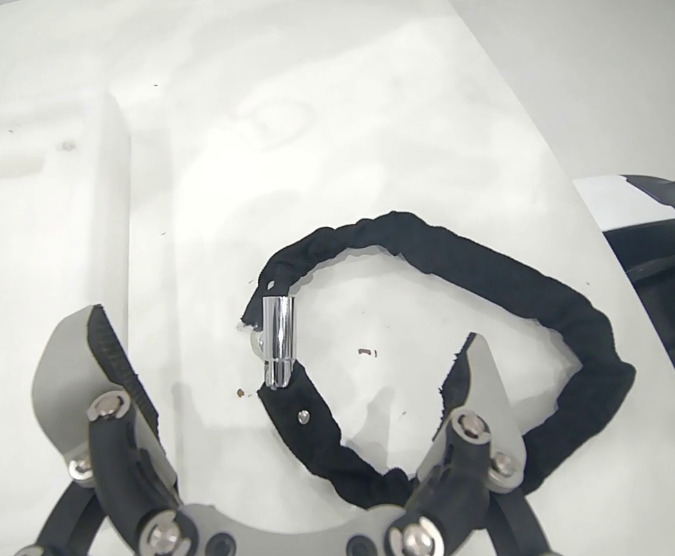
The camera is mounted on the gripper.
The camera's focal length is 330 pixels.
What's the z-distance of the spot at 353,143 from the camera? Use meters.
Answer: The depth of the spot at 353,143 is 0.300 m.
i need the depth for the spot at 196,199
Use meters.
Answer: The range from the camera to the spot at 196,199 is 0.254 m.
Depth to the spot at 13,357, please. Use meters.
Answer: The distance from the camera to the spot at 13,357 is 0.151 m.
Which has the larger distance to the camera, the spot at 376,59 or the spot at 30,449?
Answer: Comparing the spot at 30,449 and the spot at 376,59, the more distant object is the spot at 376,59.
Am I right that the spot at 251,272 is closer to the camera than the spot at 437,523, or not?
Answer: no
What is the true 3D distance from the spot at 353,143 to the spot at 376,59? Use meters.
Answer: The distance separating the spot at 353,143 and the spot at 376,59 is roughly 0.124 m.
